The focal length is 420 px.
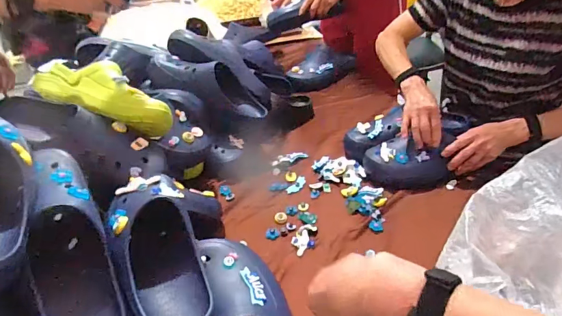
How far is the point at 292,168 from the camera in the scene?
95.1cm

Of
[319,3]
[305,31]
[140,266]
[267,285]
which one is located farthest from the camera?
[305,31]

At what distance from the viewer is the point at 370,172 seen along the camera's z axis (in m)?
0.89

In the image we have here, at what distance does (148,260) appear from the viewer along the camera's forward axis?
1.622 feet

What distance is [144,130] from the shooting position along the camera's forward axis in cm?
72.4

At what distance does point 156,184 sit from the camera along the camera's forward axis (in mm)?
610

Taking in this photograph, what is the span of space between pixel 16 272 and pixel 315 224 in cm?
50.1

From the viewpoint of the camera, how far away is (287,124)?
112.2 cm

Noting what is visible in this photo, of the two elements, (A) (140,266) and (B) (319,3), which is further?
(B) (319,3)

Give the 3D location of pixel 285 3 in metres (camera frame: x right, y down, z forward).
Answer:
(0.015, -0.510, 1.370)

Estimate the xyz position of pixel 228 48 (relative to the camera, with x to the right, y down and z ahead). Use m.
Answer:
(-0.132, -0.273, 1.032)

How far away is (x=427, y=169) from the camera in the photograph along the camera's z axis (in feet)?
2.84

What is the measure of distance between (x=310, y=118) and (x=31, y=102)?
0.69m

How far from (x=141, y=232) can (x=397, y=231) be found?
0.46 metres

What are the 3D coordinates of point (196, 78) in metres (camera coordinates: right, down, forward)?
(-0.192, -0.181, 0.945)

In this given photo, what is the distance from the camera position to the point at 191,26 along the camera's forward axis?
59.28 inches

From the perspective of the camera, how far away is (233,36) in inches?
57.17

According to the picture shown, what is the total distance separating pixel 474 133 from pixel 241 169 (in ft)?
1.66

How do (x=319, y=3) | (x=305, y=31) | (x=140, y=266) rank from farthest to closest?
1. (x=305, y=31)
2. (x=319, y=3)
3. (x=140, y=266)

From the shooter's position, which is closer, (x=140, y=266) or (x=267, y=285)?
(x=140, y=266)

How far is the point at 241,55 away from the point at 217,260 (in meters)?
0.61

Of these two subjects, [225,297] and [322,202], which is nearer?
[225,297]

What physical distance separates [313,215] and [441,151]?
0.974ft
